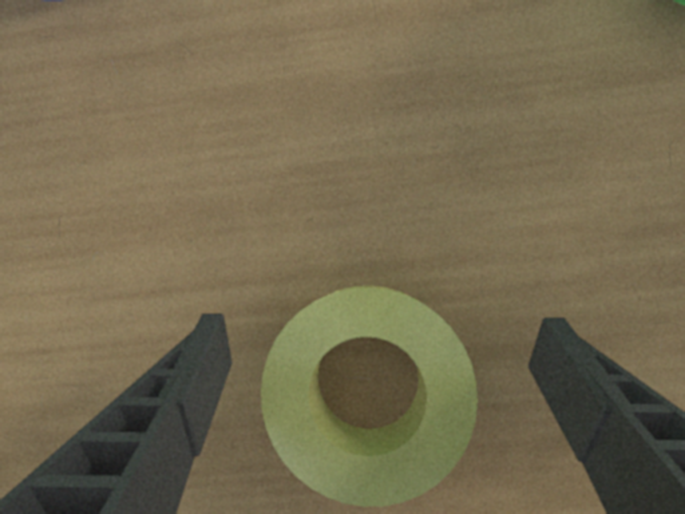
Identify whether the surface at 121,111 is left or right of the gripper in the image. left
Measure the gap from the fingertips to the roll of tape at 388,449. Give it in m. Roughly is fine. 0.03
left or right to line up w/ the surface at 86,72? left
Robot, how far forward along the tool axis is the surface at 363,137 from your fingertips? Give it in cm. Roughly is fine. 5
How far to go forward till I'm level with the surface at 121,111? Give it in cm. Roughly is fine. 6
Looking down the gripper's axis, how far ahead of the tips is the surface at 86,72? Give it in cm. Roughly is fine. 6
